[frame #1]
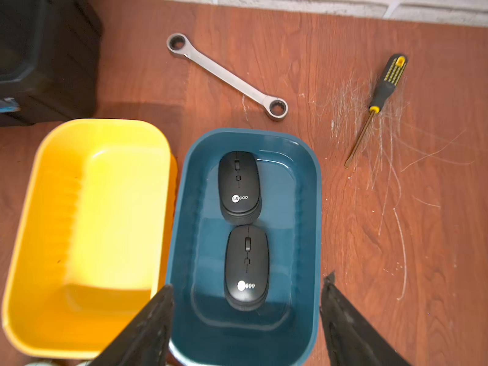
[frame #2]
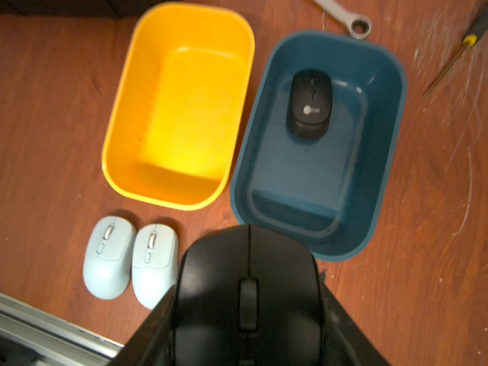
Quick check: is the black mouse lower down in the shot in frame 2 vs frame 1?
no
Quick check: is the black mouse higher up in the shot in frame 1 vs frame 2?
no
